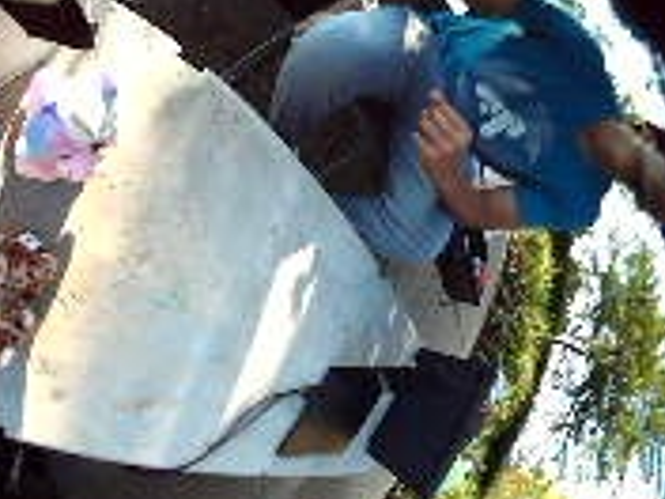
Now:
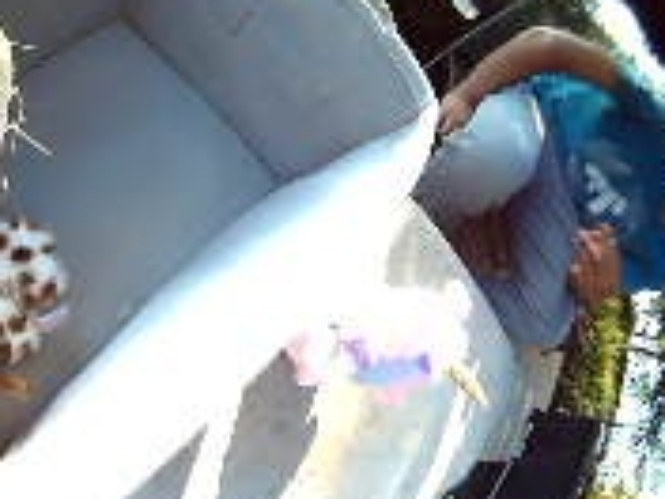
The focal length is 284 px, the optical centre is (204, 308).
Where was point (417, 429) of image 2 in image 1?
[213, 289]
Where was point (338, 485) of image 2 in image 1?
[112, 322]
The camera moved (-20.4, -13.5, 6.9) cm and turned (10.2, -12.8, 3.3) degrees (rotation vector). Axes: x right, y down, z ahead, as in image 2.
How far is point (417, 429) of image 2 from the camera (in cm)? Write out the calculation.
Match in image 1: (213, 289)
Lens distortion: too large to triangulate
Depth ≈ 33.7 cm
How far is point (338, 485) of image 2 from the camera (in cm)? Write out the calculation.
Match in image 1: (112, 322)
Lens distortion: too large to triangulate
Depth ≈ 30.3 cm
